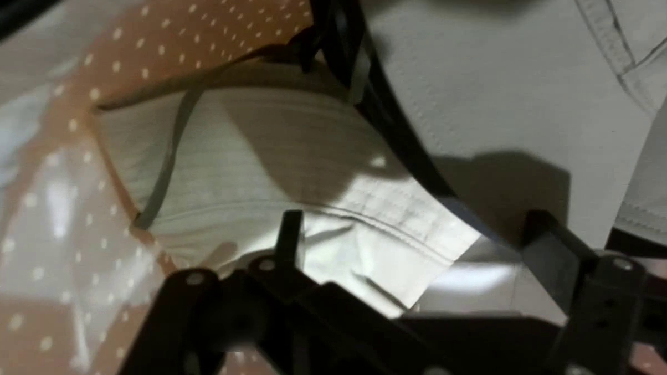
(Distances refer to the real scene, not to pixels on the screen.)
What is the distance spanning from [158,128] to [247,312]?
10.7 centimetres

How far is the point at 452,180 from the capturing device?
171 millimetres

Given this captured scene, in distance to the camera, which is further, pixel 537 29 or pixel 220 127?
pixel 220 127

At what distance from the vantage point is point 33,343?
148mm

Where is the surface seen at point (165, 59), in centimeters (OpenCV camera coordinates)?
(-8.7, -6.7, 21.3)

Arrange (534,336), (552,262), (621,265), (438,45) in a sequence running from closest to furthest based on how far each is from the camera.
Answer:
(534,336), (621,265), (552,262), (438,45)

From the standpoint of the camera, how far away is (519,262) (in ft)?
0.74

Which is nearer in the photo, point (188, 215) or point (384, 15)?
point (384, 15)

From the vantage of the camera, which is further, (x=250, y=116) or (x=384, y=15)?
(x=250, y=116)

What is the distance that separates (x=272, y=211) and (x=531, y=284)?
14.9cm

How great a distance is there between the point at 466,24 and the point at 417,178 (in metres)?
0.07

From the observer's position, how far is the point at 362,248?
0.21 metres

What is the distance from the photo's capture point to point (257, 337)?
0.12 m

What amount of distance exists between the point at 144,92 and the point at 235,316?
0.409 feet

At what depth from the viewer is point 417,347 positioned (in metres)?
0.07

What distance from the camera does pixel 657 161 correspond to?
7.20 inches

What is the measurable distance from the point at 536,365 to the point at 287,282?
0.06 meters

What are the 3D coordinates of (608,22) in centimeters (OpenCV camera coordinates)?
(11.4, -6.9, 16.8)

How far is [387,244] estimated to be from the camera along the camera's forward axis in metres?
0.22

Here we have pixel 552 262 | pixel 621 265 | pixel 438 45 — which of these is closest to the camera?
pixel 621 265

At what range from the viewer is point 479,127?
0.17m

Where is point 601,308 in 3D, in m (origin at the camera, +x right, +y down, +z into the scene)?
(0.059, 0.027, 0.089)

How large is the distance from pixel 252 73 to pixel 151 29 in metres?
0.05
